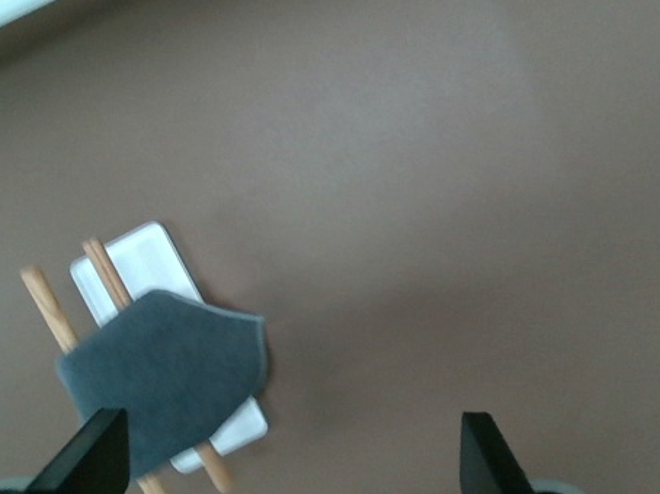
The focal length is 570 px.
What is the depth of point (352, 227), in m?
0.56
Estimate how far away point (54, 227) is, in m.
0.57
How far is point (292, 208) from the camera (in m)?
0.56
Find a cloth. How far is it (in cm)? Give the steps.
Position in the image: (178, 361)
Edge pixels: (125, 309), (218, 427)
Size in the image = √((218 − 125)² + (427 − 309)²) = 150 px
Actual size ≈ 12.9 cm
Depth = focal length × actual size / size in the image = 570 × 12.9 / 150 = 49.0 cm
